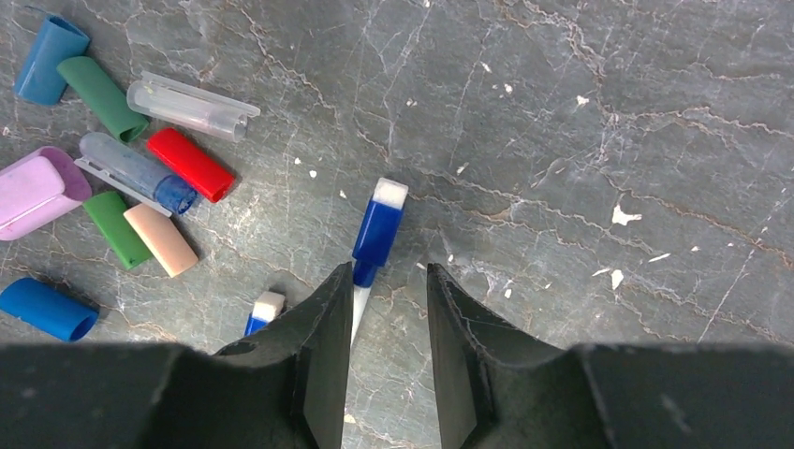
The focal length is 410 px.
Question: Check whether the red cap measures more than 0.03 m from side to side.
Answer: No

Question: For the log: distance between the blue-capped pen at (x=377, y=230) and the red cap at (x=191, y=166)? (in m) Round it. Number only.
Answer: 0.07

